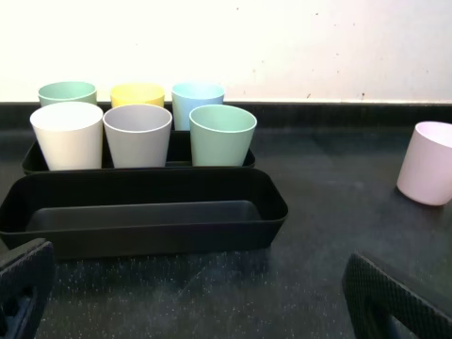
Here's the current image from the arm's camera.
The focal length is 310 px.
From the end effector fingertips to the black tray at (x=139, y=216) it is 9.2 inches.
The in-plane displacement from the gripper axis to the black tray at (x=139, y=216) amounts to 2.3 inches to the left and 4.5 inches down.
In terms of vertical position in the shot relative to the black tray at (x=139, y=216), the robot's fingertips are further down.
